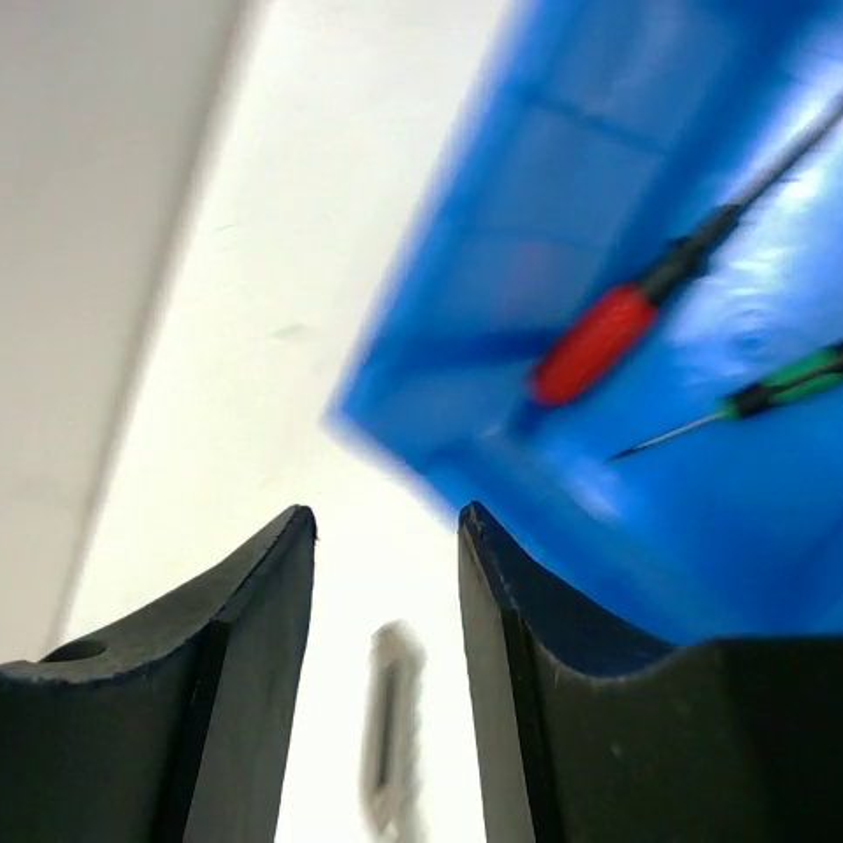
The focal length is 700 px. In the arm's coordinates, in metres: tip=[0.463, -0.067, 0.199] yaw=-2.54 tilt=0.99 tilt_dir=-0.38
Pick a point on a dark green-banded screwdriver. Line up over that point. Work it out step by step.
Dark green-banded screwdriver: pixel (828, 364)
Spot straight below the gripper: (666, 438)
Error right in the picture: about 0.055 m
Error up in the picture: about 0.029 m
Picture right, in the arm's axes = (cos(yaw), sin(yaw)) = (cos(-2.54), sin(-2.54)) = (-0.824, -0.566)
Picture up, in the arm's axes = (-sin(yaw), cos(yaw)) = (0.566, -0.824)
Move = error right * picture right + error up * picture up = 0.055 * (-0.824, -0.566) + 0.029 * (0.566, -0.824) = (-0.029, -0.055) m
Target = tip + move = (0.463, -0.067) + (-0.029, -0.055) = (0.434, -0.122) m
Distance to move = sqrt((-0.029)^2 + (-0.055)^2) = 0.062 m
Lined up before the move (within 0.02 m)? 0.062 >= 0.02, so no
